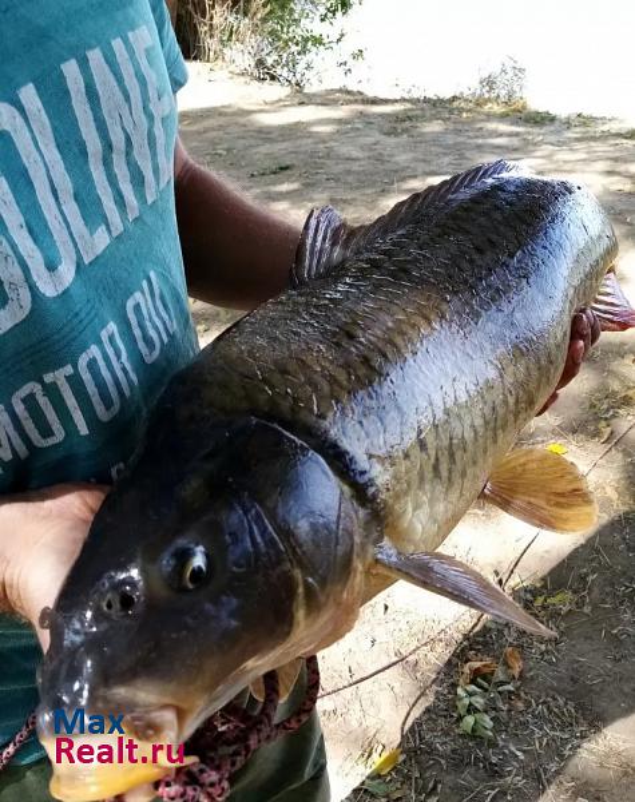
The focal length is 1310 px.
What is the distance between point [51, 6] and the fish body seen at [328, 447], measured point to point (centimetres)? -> 34 centimetres or so.
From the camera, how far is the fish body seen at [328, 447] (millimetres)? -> Around 871 millimetres.
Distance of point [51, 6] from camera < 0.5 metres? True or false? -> False.
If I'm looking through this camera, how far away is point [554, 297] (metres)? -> I'd estimate 1.16 metres.
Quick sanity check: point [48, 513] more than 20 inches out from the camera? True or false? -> True.
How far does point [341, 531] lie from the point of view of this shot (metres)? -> That's 0.84 metres.
